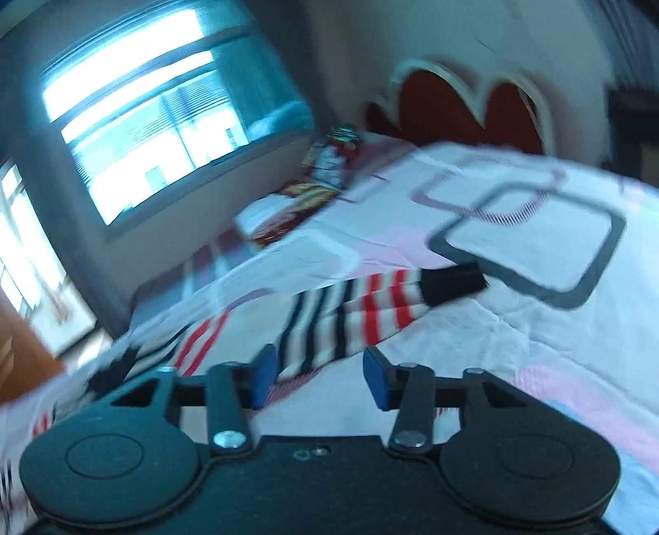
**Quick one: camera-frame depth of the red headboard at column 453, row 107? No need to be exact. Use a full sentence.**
The camera's distance to the red headboard at column 453, row 107 comes out to 1.3 meters.

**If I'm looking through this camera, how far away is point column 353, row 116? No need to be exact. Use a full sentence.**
Looking through the camera, point column 353, row 116 is about 2.0 meters away.

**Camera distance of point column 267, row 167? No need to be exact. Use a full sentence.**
Along the camera's viewing axis, point column 267, row 167 is 2.0 meters out.

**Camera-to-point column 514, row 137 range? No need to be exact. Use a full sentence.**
From where the picture was taken, point column 514, row 137 is about 1.1 meters away.

